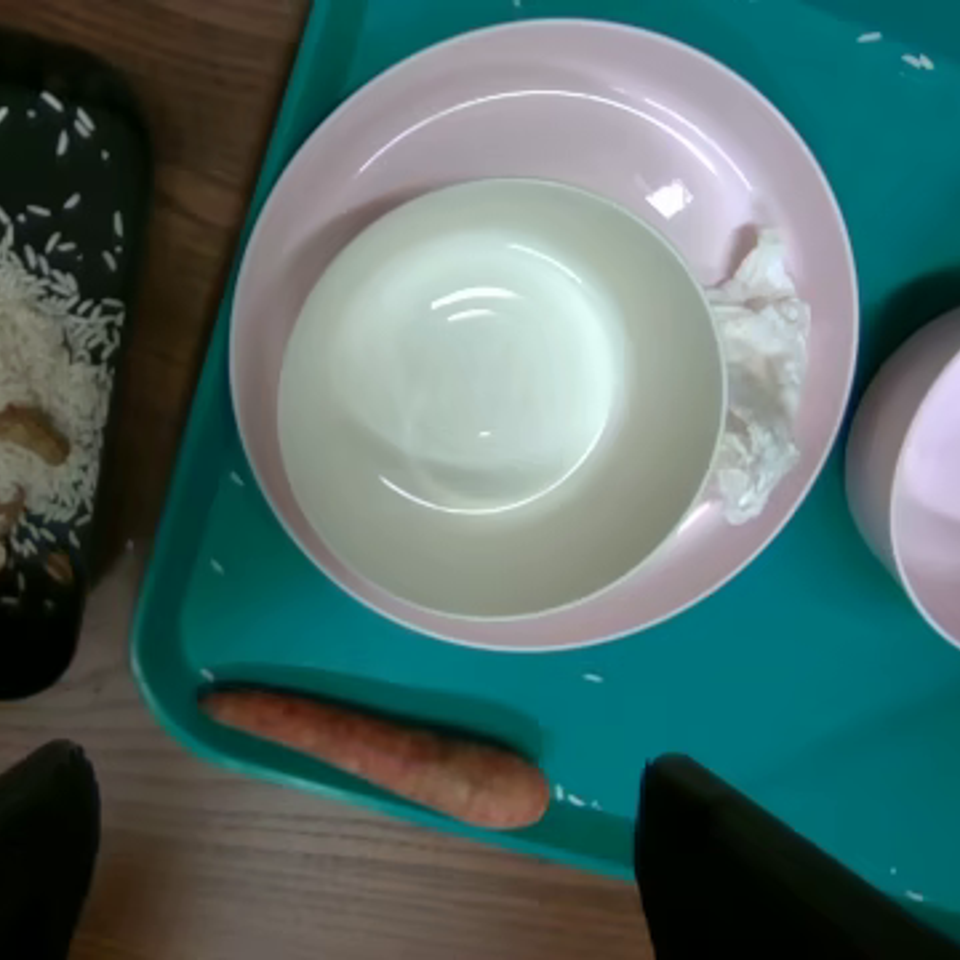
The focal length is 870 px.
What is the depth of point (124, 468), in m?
0.285
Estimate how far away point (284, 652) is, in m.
0.303
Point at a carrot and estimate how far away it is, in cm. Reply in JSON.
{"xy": [454, 774], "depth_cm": 29.3}
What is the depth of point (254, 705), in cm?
29.8
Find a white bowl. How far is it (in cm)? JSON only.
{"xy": [502, 377], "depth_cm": 27.3}
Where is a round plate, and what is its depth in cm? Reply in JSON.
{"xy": [585, 105], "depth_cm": 24.8}
